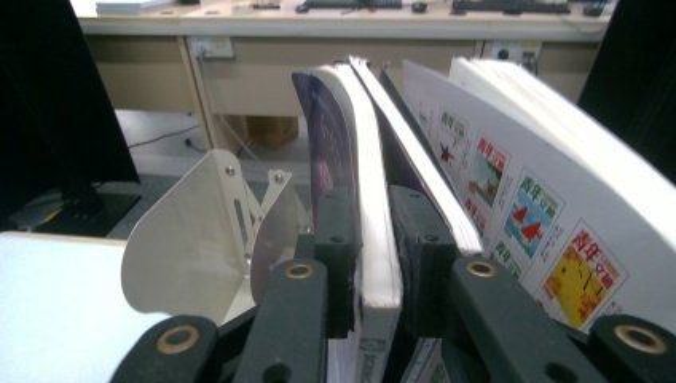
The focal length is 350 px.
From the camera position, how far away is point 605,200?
0.335 ft

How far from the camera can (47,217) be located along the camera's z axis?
4.751 ft

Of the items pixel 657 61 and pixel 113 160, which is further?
pixel 113 160

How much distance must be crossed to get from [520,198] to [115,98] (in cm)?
189.9

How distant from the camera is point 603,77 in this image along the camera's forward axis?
106.2 cm

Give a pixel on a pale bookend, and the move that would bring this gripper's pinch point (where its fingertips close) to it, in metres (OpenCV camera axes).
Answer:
[198,240], offset (-0.132, 0.036, 0.193)

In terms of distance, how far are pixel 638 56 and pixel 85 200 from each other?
6.692ft

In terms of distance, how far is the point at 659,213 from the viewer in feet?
0.295

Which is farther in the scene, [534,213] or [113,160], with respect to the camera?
[113,160]

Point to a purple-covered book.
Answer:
[367, 160]

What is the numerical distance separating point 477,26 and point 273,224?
1278 millimetres

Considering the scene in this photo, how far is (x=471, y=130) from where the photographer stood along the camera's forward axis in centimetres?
16.8

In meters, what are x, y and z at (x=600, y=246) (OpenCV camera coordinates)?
(0.080, 0.017, 0.104)

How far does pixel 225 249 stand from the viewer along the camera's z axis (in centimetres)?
35.8

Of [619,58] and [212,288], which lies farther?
[619,58]

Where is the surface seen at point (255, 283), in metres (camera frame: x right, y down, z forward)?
(-0.061, 0.068, 0.257)

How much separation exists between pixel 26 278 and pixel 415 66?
0.506 m

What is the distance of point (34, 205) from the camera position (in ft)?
4.799

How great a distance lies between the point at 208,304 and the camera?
1.082ft
